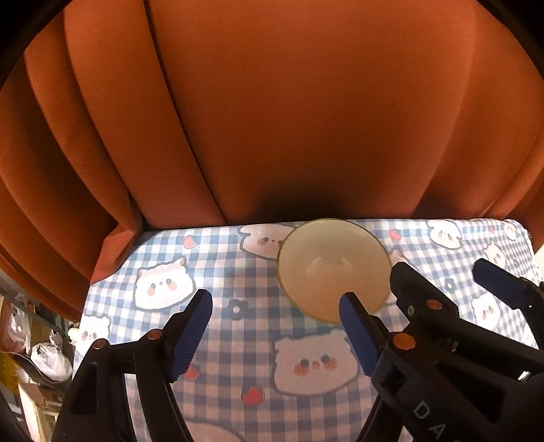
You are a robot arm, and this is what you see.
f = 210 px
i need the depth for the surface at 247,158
about 0.235m
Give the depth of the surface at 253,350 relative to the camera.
about 0.218m
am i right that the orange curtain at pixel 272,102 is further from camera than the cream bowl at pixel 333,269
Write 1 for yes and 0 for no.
0
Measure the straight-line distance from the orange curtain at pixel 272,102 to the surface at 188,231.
about 0.238m
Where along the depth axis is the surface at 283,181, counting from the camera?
about 0.271m
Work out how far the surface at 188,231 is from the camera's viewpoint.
about 0.324m
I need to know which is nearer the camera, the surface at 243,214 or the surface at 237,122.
the surface at 237,122
